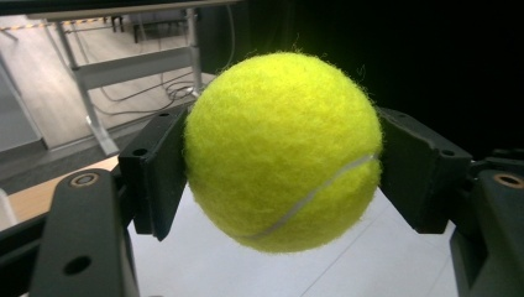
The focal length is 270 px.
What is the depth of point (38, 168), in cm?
142.4
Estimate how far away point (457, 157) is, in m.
0.074
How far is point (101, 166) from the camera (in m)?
0.470
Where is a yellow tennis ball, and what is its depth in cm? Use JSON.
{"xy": [284, 135], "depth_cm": 7.7}
